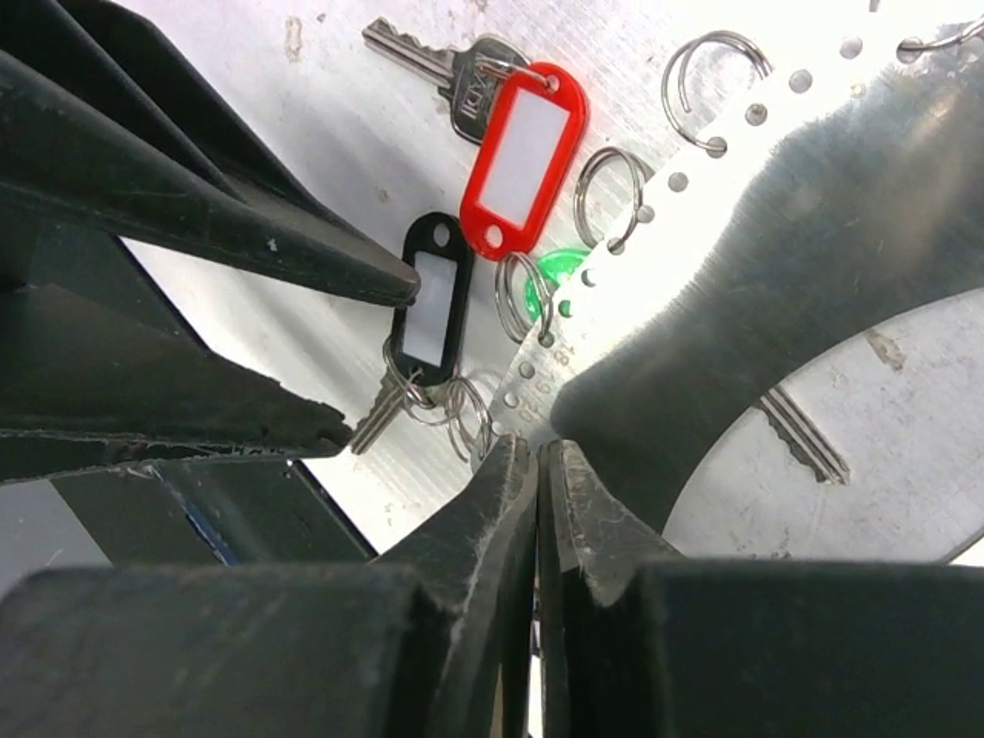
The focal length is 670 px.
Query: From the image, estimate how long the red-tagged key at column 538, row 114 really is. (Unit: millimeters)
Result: around 48 millimeters
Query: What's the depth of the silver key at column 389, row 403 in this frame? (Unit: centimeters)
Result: around 20.1 centimeters
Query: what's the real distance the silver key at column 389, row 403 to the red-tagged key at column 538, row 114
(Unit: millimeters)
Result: around 95 millimeters
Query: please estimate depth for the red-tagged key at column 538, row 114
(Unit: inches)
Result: around 6.2 inches
